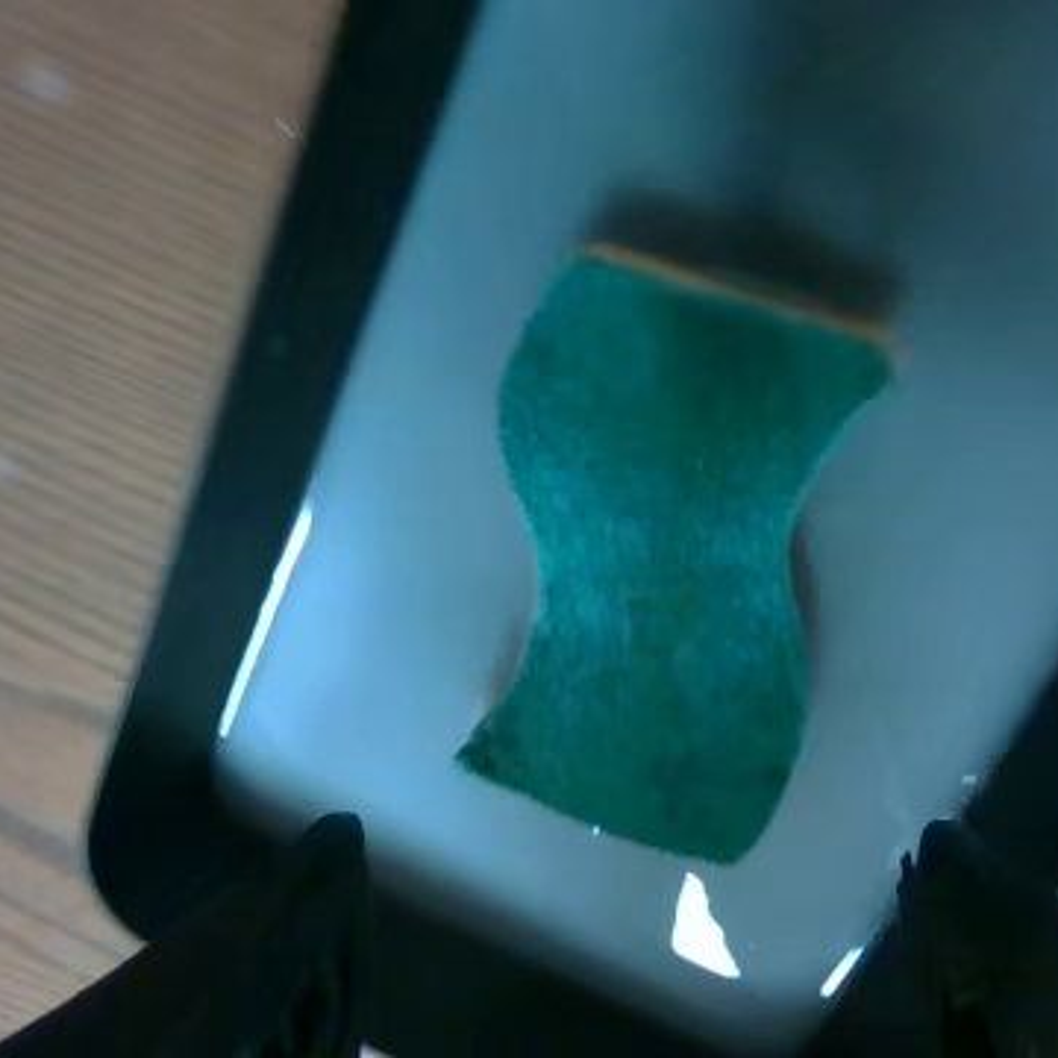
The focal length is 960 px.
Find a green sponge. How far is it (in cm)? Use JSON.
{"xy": [686, 386], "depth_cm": 17.7}
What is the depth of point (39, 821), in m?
0.262
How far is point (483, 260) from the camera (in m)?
0.205
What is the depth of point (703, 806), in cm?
19.9
